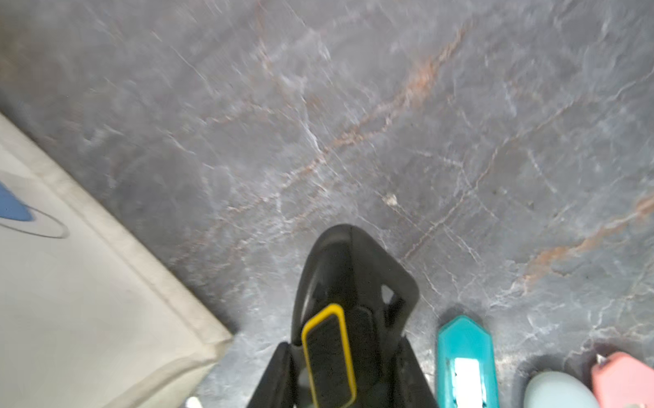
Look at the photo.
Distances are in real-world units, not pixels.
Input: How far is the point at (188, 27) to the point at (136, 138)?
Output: about 7.2 cm
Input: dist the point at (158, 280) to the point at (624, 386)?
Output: about 23.2 cm
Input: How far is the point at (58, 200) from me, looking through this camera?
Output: about 17.7 cm
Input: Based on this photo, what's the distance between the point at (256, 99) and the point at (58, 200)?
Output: about 13.6 cm
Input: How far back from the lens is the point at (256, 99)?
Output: about 16.1 cm
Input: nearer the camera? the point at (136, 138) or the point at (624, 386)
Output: the point at (624, 386)
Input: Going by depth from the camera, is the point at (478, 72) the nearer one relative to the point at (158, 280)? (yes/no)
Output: yes
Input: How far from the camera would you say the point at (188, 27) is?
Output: about 17.1 cm
